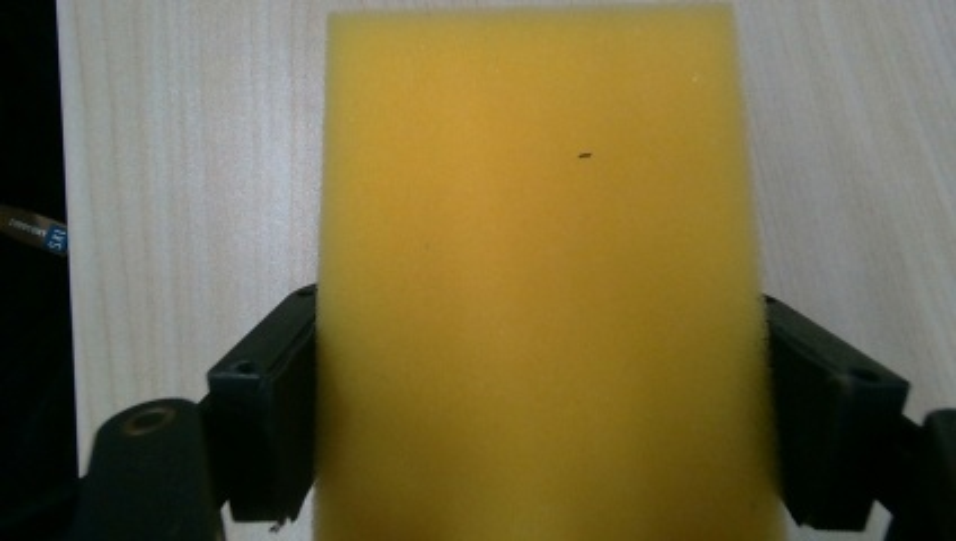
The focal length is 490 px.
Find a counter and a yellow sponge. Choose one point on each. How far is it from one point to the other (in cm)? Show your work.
Counter: pixel (181, 170), depth ≈ 11.6 cm
Yellow sponge: pixel (542, 258), depth ≈ 6.7 cm
Difference in the image plane ≈ 8.2 cm
Depth difference = 11.6 - 6.7 = 4.9 cm
Straight-line distance = √(difference in the image plane² + depth difference²) = √(8.2² + 4.9²) = 9.6 cm
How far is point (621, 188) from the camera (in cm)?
6.8
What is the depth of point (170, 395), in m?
0.109
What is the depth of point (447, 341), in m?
0.068
